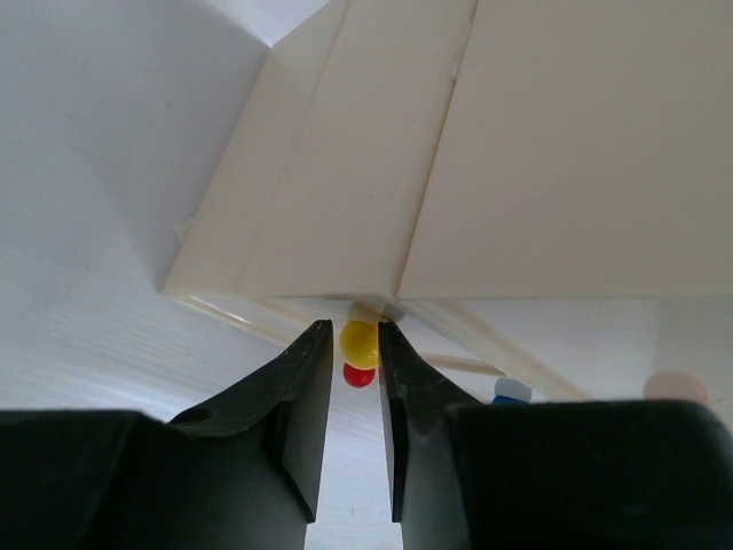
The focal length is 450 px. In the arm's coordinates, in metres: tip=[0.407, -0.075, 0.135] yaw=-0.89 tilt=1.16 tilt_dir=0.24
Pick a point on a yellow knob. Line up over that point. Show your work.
Yellow knob: pixel (357, 340)
Going straight down, the gripper lands at: (352, 330)
Offset right in the image ≈ 0.005 m
Offset up in the image ≈ -0.004 m
Image right, in the arm's axes = (cos(yaw), sin(yaw)) = (cos(-0.89), sin(-0.89)) = (0.629, -0.777)
Image up, in the arm's axes = (-sin(yaw), cos(yaw)) = (0.777, 0.629)
Move = offset right * image right + offset up * image up = 0.005 * (0.629, -0.777) + (-0.004) * (0.777, 0.629) = (0.000, -0.006) m
New position = tip + move = (0.407, -0.075) + (0.000, -0.006) = (0.407, -0.081) m
Length of the move = sqrt(0.000^2 + (-0.006)^2) = 0.006 m
Lined up already (within 0.02 m)? 0.006 < 0.02, so yes
